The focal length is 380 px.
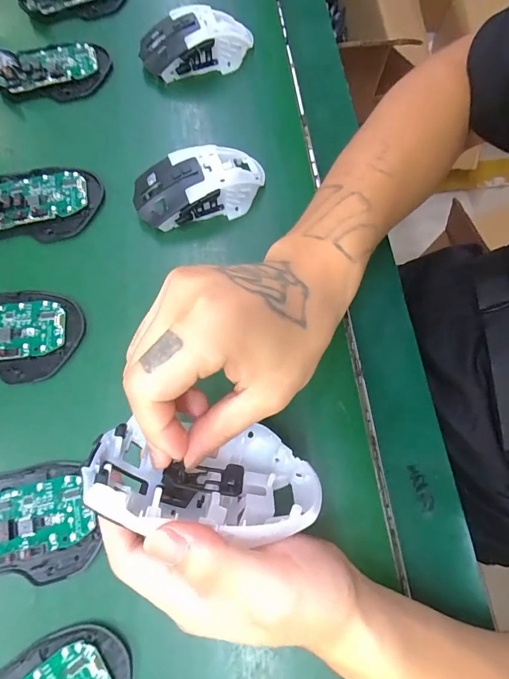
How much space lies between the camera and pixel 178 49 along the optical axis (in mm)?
348

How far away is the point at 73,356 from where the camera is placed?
0.297 meters

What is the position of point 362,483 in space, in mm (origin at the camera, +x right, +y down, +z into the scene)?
(80, 105, 282)

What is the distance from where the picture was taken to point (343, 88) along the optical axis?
1.197ft

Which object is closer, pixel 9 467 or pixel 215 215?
pixel 9 467

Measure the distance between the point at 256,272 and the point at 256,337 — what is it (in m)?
0.038

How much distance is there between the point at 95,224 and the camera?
32.9 centimetres

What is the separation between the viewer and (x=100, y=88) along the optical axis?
1.214ft

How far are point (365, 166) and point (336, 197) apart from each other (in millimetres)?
30

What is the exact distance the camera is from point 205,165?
0.308 m

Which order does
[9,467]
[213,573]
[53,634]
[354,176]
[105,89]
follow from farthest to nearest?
[105,89]
[9,467]
[53,634]
[354,176]
[213,573]

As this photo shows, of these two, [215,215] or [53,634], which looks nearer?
[53,634]

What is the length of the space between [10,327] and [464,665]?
357 millimetres

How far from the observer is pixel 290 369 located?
17.7 cm

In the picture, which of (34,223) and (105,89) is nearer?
(34,223)

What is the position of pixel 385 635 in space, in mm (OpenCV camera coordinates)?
(61, 137, 181)

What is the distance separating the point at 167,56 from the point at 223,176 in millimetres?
156

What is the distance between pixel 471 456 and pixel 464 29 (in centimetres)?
174.4

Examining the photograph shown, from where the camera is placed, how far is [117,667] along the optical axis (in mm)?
246

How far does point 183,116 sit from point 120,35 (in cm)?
13.0

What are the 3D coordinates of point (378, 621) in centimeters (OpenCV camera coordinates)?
(5.8, 13.2, 18.3)

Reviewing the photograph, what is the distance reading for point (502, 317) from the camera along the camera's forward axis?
298 mm

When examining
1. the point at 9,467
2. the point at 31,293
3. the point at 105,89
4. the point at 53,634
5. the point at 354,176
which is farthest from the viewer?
the point at 105,89
